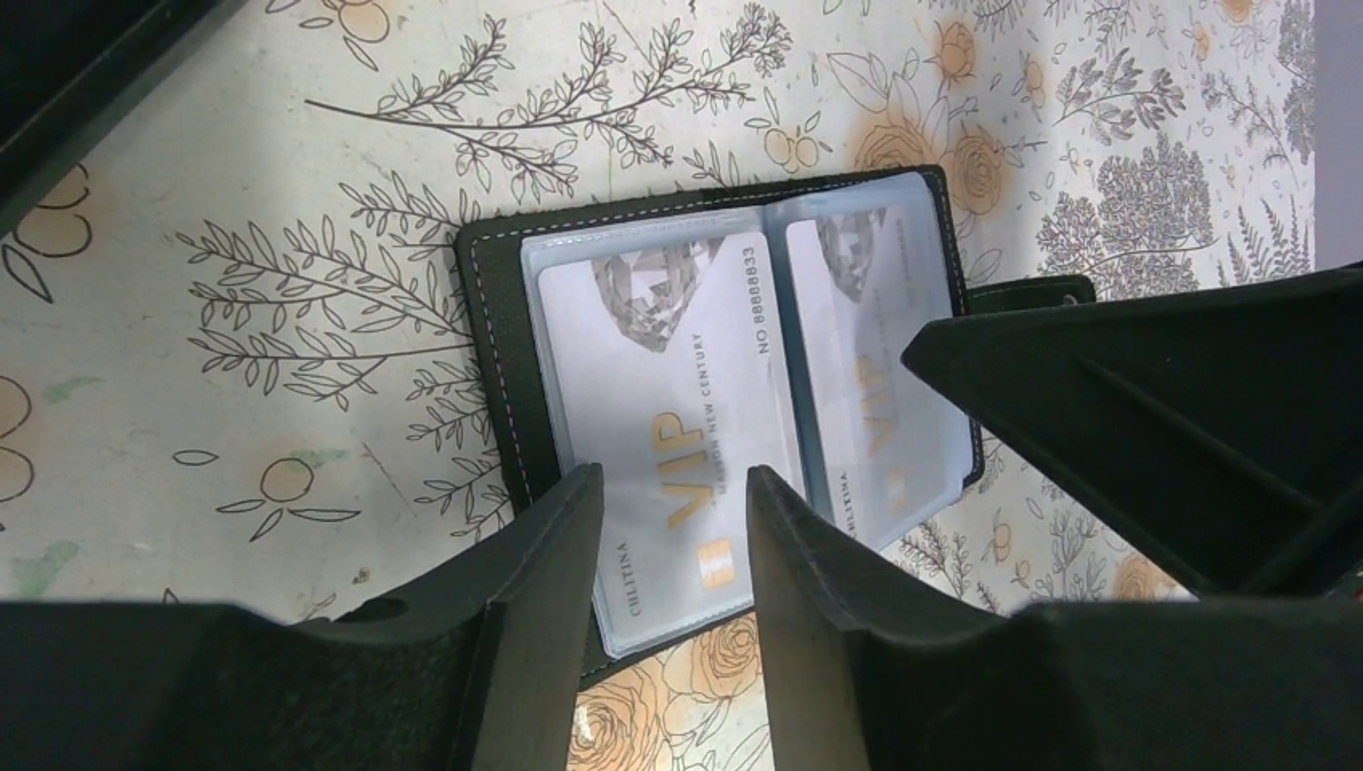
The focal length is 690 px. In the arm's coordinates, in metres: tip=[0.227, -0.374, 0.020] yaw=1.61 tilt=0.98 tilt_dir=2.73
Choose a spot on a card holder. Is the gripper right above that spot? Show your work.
Card holder: pixel (491, 322)
Going straight down, the gripper lands at: (654, 474)
Gap right in the image: about -0.035 m
Gap up in the image: about 0.033 m
Image right, in the arm's axes = (cos(yaw), sin(yaw)) = (cos(1.61), sin(1.61)) = (-0.039, 0.999)
Image up, in the arm's axes = (-sin(yaw), cos(yaw)) = (-0.999, -0.039)
Move = gap right * image right + gap up * image up = -0.035 * (-0.039, 0.999) + 0.033 * (-0.999, -0.039) = (-0.032, -0.036) m
Target = tip + move = (0.227, -0.374) + (-0.032, -0.036) = (0.195, -0.410) m
Length of the move = sqrt((-0.032)^2 + (-0.036)^2) = 0.048 m
Lined up (within 0.02 m)? 0.048 >= 0.02, so no
